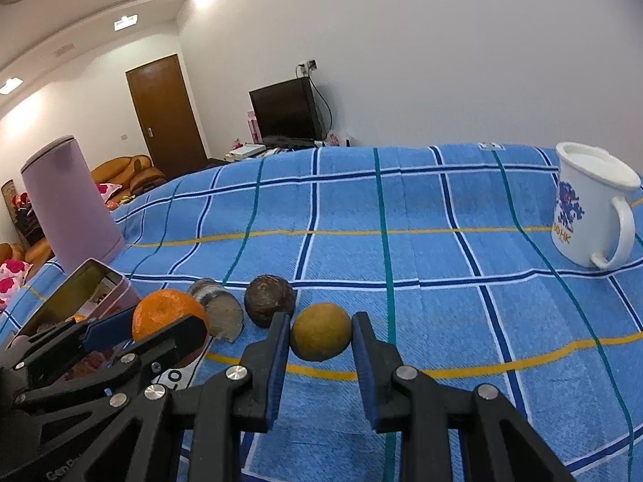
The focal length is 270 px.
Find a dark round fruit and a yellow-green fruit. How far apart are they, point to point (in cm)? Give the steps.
Dark round fruit: pixel (269, 294), depth ≈ 19.9 cm
Yellow-green fruit: pixel (321, 334), depth ≈ 10.8 cm
Offset across the image ≈ 3.7 cm
Depth offset = 19.9 - 10.8 = 9.1 cm
Total distance = sqrt(offset across the image^2 + depth offset^2) = sqrt(3.7^2 + 9.1^2) = 9.8 cm
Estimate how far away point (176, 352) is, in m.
0.106
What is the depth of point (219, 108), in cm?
293.1
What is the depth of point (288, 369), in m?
0.165
